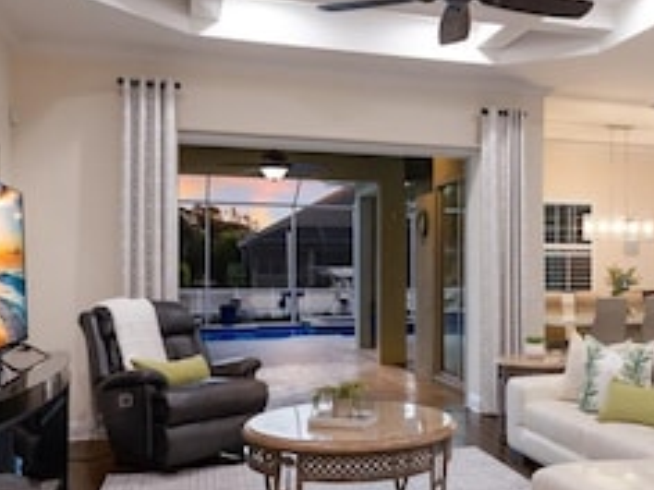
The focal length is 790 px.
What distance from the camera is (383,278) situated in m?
10.5

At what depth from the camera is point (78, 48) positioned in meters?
6.12

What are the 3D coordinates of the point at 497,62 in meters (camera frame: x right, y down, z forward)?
(1.37, -1.43, 6.08)

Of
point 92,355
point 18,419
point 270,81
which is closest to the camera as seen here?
point 18,419

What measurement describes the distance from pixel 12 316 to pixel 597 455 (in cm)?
302

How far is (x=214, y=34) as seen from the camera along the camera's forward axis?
5.70 m

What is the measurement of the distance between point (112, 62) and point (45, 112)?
589 millimetres

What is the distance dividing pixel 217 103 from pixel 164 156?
585 millimetres

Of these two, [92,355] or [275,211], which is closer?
[92,355]

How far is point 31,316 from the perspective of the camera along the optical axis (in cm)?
605

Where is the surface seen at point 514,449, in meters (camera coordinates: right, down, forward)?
(1.26, 1.36, 5.06)

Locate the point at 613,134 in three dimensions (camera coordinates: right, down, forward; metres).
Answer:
(3.38, -1.30, 8.81)

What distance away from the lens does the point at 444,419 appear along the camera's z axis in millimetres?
3772

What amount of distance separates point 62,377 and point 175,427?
0.93 metres

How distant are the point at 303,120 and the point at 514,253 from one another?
2067 millimetres

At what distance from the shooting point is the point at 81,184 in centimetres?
616

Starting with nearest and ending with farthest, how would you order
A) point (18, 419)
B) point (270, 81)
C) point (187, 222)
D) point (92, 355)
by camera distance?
point (18, 419)
point (92, 355)
point (270, 81)
point (187, 222)

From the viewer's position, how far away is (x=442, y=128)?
6.62 metres

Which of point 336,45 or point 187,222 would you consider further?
point 187,222

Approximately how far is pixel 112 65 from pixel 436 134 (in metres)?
2.53

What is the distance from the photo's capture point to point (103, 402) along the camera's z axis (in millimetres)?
4957

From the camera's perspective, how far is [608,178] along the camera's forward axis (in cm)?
944

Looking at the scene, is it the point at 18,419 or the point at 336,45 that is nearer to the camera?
the point at 18,419
